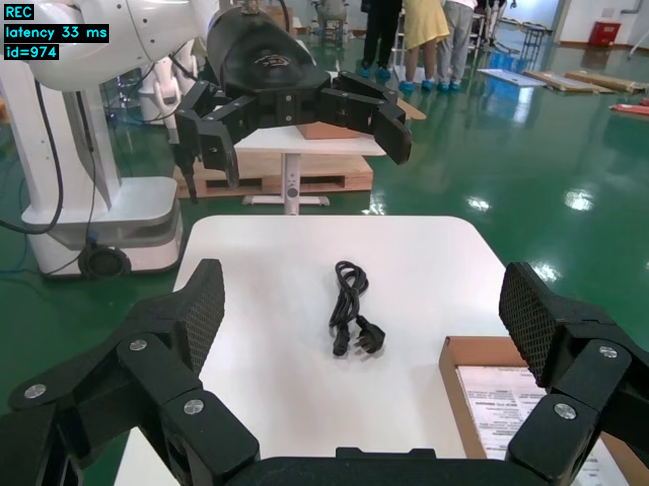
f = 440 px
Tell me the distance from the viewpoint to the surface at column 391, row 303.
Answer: 71.3 centimetres.
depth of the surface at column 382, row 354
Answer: 62.4 centimetres.
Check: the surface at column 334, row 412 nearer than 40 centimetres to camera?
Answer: No.
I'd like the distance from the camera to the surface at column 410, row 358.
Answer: 61.7 centimetres.
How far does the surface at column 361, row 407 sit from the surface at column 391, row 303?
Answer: 20.3 centimetres.
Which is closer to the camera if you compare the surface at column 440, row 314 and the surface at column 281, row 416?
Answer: The surface at column 281, row 416.
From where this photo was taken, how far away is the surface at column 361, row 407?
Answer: 55.4 centimetres.
